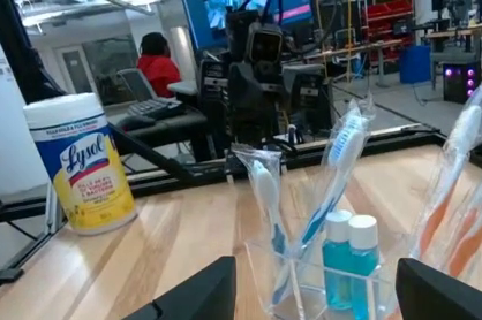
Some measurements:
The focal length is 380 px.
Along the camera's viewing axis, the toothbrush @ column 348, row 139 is 27.3 cm out.
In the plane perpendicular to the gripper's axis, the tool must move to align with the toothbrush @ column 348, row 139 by 3.8 cm right and 0.7 cm up.
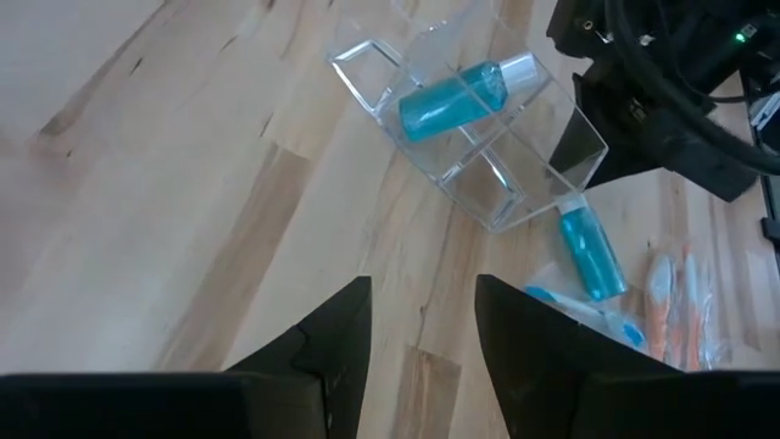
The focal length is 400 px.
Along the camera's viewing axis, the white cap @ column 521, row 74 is 23.2 cm out.
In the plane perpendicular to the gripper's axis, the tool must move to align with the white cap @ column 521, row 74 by 6.5 cm right and 5.8 cm up.
